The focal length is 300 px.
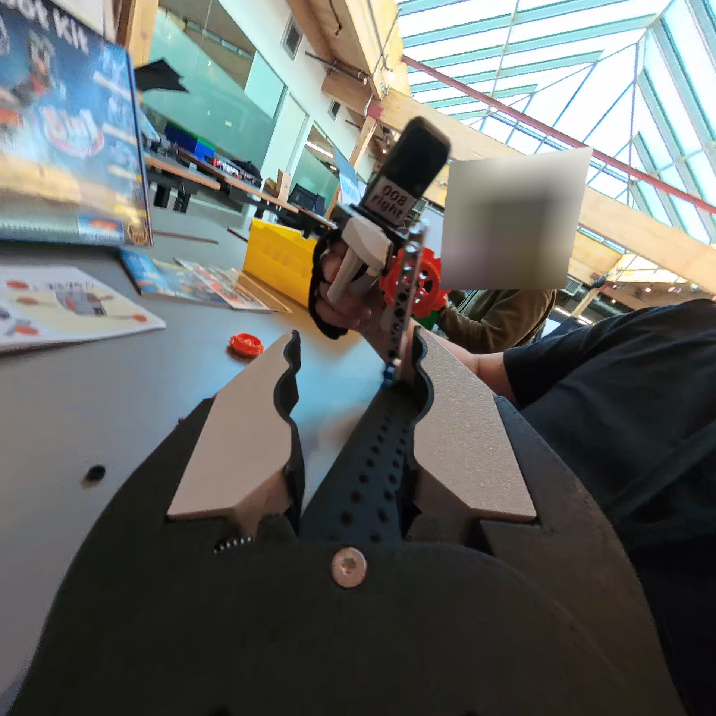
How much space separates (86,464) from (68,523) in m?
0.035

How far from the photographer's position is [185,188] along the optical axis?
1.984 m

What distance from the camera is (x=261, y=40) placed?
4.539 m

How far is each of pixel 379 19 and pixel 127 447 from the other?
22.277ft

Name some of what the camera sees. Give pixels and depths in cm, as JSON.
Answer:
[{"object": "blue kit box", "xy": [66, 135], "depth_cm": 31.3}, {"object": "blue pin", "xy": [387, 377], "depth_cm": 16.3}, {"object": "grey perforated beam", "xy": [405, 298], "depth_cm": 15.7}, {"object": "orange gear", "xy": [422, 279], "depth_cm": 16.6}, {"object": "dark perforated beam", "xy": [371, 465], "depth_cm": 25.8}]

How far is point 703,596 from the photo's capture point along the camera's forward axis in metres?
0.165

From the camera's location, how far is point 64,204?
1.052ft

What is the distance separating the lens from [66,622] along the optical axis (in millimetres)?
47

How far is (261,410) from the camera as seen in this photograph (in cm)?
8.7

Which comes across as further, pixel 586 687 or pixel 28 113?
pixel 28 113

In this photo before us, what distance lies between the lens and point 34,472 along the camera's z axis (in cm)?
15.7

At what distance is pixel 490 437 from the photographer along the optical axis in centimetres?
7.8

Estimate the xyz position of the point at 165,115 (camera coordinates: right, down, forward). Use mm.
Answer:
(-2558, -3220, 3982)

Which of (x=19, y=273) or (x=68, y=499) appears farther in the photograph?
(x=19, y=273)

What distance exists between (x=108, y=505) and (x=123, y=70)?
529mm

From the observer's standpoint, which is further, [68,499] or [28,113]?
[28,113]

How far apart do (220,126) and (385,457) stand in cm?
622.9

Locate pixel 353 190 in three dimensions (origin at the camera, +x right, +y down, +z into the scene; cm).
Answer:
(-2.3, -82.9, 149.0)
